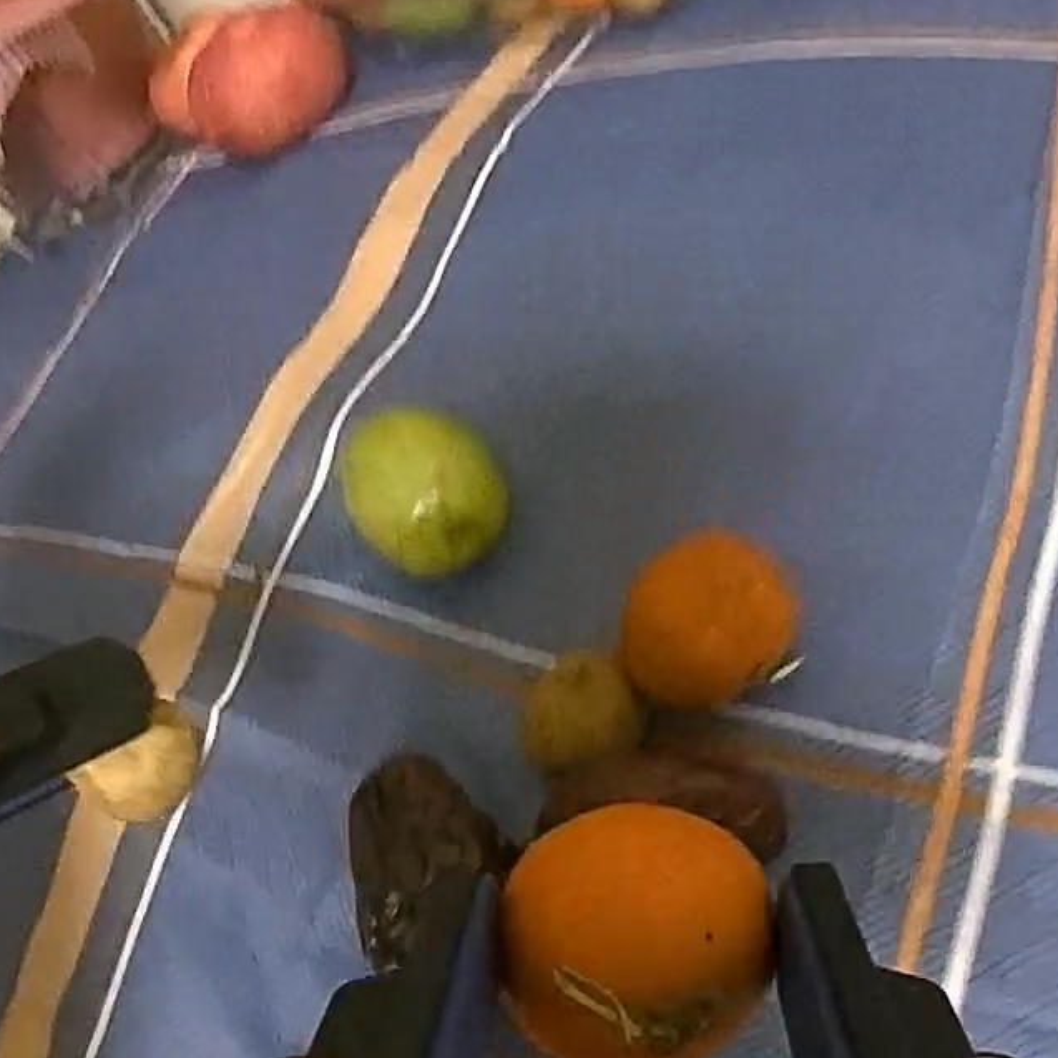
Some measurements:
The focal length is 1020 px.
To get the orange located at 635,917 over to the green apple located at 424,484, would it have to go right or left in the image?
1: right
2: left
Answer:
2
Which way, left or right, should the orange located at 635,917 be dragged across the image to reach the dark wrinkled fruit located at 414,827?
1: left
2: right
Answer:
1
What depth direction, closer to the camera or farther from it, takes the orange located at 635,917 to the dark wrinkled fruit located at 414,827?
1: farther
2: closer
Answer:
1
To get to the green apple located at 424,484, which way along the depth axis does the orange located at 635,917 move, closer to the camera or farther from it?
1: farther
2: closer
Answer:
1
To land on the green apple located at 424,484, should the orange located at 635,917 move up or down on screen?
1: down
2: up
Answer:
2
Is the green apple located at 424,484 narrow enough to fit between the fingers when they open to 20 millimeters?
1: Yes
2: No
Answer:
2
